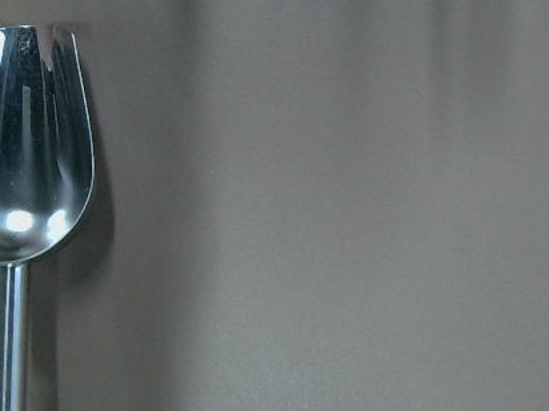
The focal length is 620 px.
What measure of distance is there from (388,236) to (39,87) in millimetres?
231

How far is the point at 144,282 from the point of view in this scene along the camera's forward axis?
39.1 cm

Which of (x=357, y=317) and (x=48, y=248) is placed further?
(x=357, y=317)

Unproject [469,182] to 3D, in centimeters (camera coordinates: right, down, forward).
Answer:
(12.1, -1.4, 37.9)

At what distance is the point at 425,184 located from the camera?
0.38m

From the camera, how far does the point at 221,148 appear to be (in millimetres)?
385

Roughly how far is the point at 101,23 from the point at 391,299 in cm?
25.1

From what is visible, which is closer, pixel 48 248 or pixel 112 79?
pixel 48 248

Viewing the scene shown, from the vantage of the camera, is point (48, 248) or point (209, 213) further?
point (209, 213)

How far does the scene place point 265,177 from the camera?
0.39 metres

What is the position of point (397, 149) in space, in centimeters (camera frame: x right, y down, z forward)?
(7.7, -3.5, 38.0)

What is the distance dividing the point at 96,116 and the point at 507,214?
264 mm

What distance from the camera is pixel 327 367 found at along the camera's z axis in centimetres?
38.9

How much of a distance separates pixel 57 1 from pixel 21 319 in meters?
0.19

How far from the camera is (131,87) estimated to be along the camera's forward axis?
0.39 m

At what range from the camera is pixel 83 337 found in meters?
0.40

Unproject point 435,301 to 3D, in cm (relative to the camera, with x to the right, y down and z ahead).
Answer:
(10.0, 6.0, 38.4)

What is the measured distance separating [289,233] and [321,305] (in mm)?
49

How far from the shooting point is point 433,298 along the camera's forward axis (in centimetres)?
38.4

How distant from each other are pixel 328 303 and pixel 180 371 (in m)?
0.10

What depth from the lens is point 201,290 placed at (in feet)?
1.28
